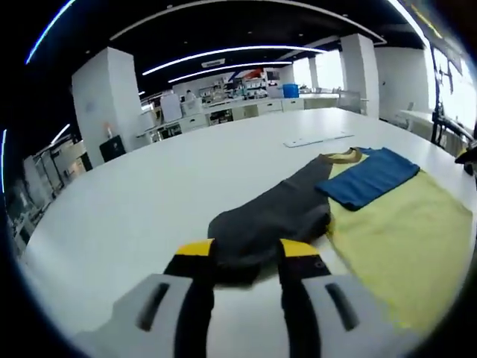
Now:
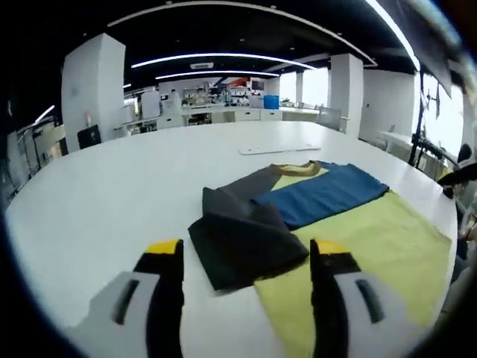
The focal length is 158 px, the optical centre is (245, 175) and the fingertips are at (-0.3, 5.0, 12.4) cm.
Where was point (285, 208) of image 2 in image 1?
[346, 192]
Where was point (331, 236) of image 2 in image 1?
[384, 212]
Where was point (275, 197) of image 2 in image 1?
[334, 183]
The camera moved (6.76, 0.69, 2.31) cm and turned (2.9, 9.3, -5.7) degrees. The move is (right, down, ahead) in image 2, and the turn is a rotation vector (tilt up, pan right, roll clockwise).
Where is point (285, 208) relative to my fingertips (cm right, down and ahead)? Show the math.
In image 1: (346, 192)
Lens distortion: too large to triangulate
Depth by eye ≈ 22.3 cm
Right of the camera ≈ 6.0 cm
Down from the camera ≈ 4.8 cm
From the fingertips = (right, down, depth) - fingertips = (6.0, 4.8, 22.3) - (-0.3, 5.0, 12.4) = (6.3, -0.2, 9.9) cm
If I closed now, would that point be between the fingertips? no
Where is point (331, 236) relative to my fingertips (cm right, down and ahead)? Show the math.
In image 1: (384, 212)
Lens distortion: too large to triangulate
Depth by eye ≈ 17.6 cm
Right of the camera ≈ 11.4 cm
Down from the camera ≈ 8.0 cm
From the fingertips = (right, down, depth) - fingertips = (11.4, 8.0, 17.6) - (-0.3, 5.0, 12.4) = (11.7, 3.0, 5.2) cm
If I closed now, would that point be between the fingertips? no
